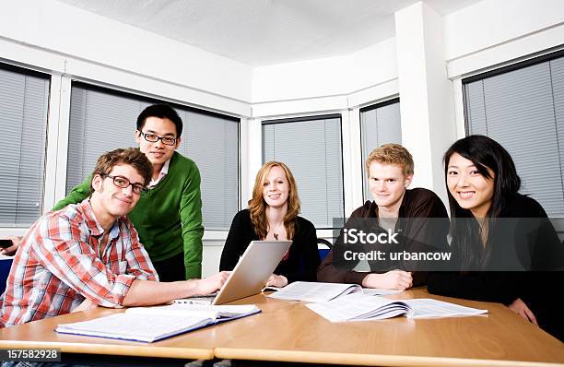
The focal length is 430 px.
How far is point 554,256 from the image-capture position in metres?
1.55

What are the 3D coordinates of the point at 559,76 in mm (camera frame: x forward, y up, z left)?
(2824, 699, -1808)

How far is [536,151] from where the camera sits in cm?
288

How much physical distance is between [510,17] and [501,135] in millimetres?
802

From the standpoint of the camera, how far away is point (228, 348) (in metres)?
0.74

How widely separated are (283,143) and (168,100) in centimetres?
119

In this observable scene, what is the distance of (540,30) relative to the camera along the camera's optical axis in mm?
2832

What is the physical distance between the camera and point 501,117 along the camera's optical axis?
3090mm

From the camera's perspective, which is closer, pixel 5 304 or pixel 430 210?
pixel 5 304

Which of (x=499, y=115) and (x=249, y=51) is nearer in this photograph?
(x=499, y=115)

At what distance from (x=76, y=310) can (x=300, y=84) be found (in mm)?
3316

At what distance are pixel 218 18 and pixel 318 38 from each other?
87cm

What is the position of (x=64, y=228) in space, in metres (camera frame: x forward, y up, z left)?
(1.22, -0.13, 0.61)

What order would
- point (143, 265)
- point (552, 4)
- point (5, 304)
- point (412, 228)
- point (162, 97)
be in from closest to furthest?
point (5, 304), point (143, 265), point (412, 228), point (552, 4), point (162, 97)

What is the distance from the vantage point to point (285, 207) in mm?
2369

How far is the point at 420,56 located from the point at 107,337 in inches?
118

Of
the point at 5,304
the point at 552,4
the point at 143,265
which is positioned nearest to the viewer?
the point at 5,304

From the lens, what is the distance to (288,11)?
10.9 ft

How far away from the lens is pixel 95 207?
1.39m

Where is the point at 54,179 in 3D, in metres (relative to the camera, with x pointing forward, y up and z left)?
(3.06, 0.03, 1.60)

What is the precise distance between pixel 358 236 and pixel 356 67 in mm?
2339

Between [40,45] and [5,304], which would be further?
[40,45]

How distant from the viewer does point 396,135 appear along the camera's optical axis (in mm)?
3715
